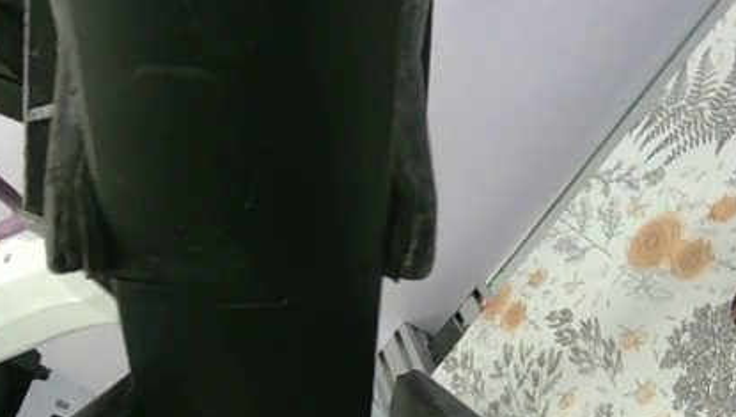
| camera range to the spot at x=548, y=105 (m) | 0.766 |
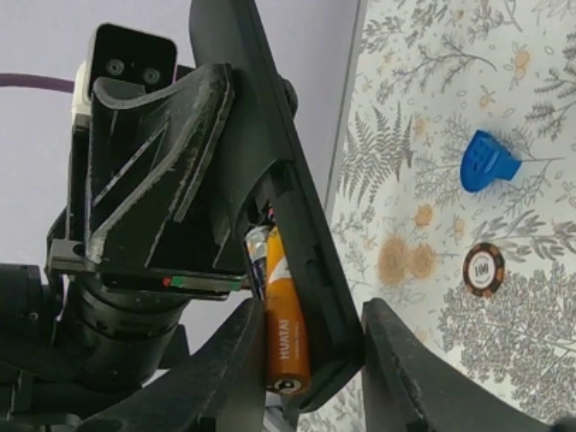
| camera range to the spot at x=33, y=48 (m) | 0.607 |
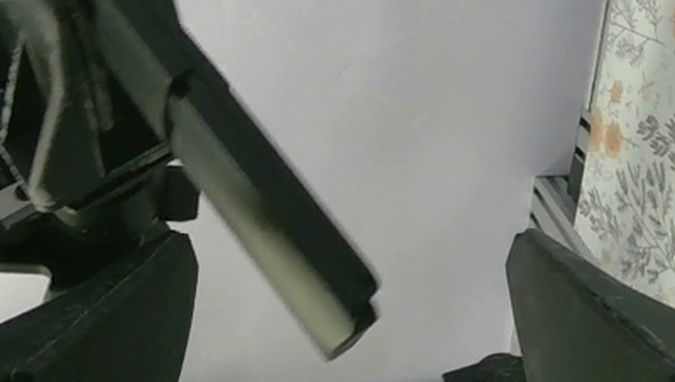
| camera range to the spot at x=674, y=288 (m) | 0.491 |
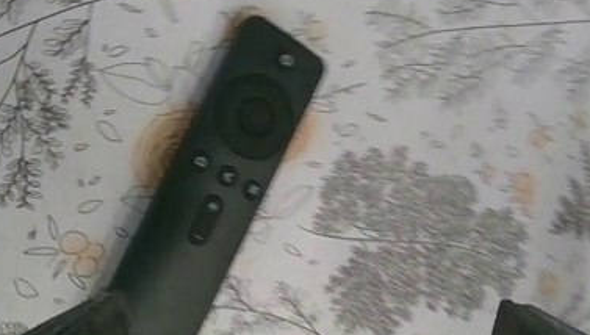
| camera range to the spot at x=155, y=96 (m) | 0.254 |
